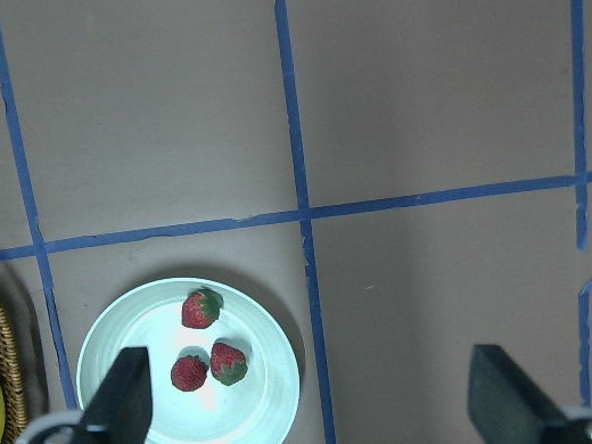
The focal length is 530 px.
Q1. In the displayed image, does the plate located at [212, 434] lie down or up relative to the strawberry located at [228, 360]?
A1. down

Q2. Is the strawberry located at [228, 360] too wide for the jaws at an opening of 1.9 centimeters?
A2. yes

